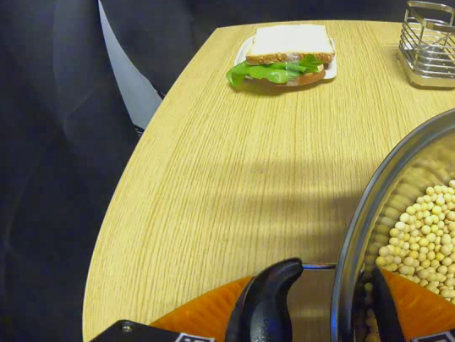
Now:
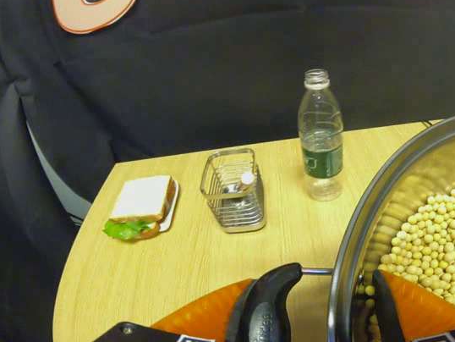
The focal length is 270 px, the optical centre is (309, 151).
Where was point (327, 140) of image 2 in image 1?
moved
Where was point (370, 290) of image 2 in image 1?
moved
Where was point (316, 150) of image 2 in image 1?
moved
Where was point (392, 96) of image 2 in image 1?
out of view
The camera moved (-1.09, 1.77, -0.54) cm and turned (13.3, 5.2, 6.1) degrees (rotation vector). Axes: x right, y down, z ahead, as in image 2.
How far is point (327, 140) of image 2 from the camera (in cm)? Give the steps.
Match in image 1: it moved, so can't triangulate
Estimated depth ~ 32.9 cm
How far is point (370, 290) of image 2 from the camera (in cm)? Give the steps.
Match in image 1: it moved, so can't triangulate
Estimated depth ~ 12.5 cm
